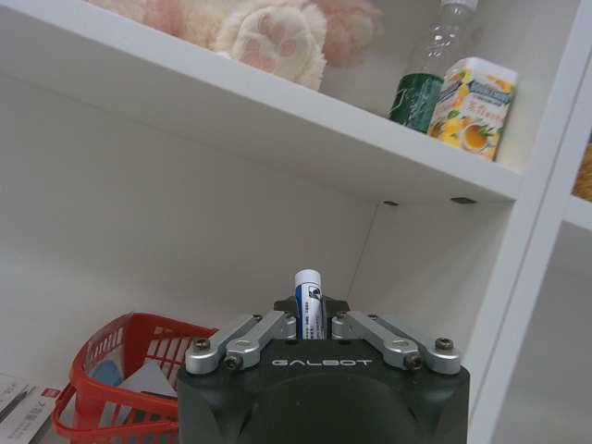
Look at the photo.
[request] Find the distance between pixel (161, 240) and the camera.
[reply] 428 millimeters or so.
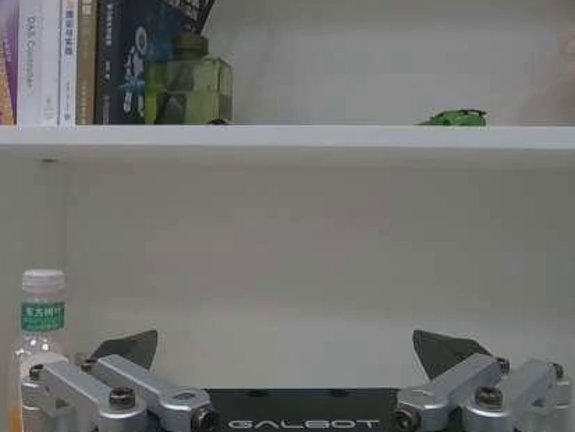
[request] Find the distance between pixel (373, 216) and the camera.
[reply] 694 millimeters or so.
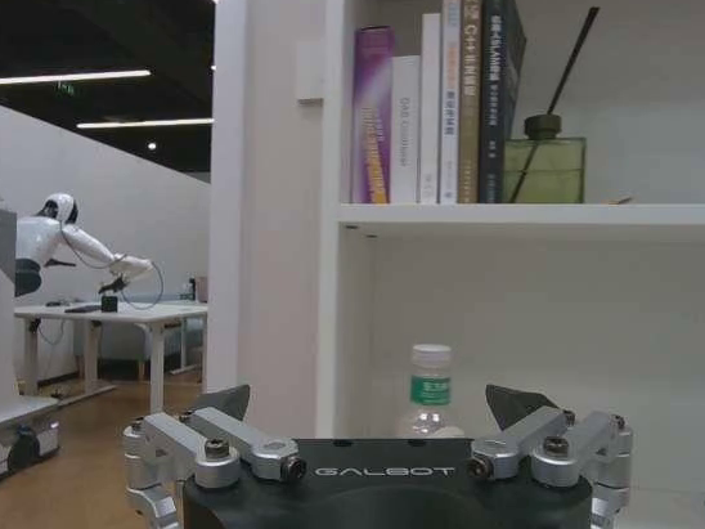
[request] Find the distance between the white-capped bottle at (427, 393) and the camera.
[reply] 501 millimeters or so.
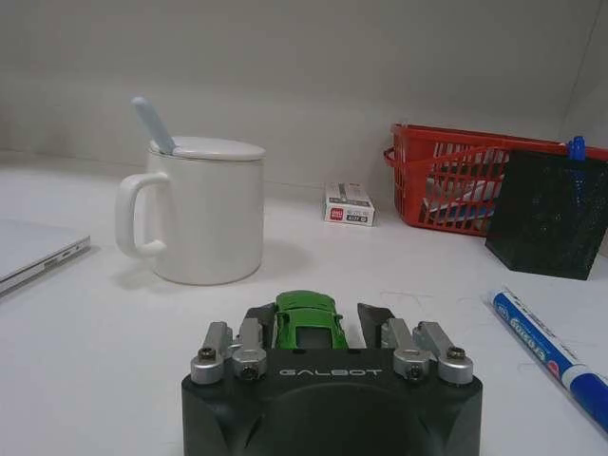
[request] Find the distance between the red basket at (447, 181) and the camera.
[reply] 421 millimeters or so.
